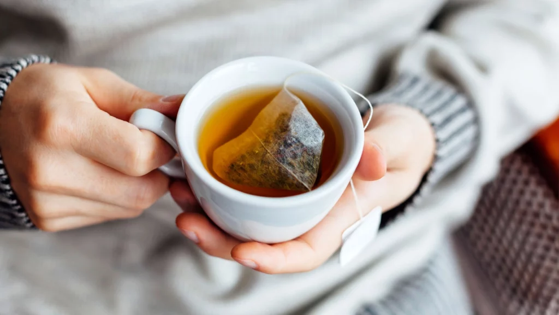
required jaw opening for the tea bag at (x=274, y=149) ... 2.0 in
required jaw opening for the ribbed knit cuff at (x=443, y=124) ... 3.0 in
the white tea tag at (x=359, y=235) distance from viewpoint ... 11.3 in
farther object (the ribbed knit cuff at (x=443, y=124) | the tea bag at (x=274, y=149)) ... the ribbed knit cuff
the white tea tag at (x=359, y=235) real-world length ... 1.5 in
